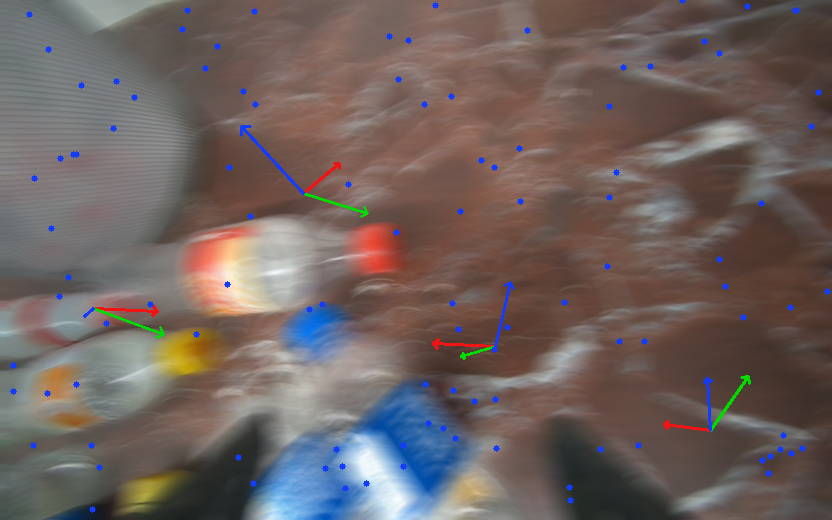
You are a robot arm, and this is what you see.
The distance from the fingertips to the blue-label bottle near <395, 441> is 5 cm.
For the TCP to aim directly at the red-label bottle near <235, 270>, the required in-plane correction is 10 cm to the left and 0 cm up.
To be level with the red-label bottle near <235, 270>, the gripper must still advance 10 cm.
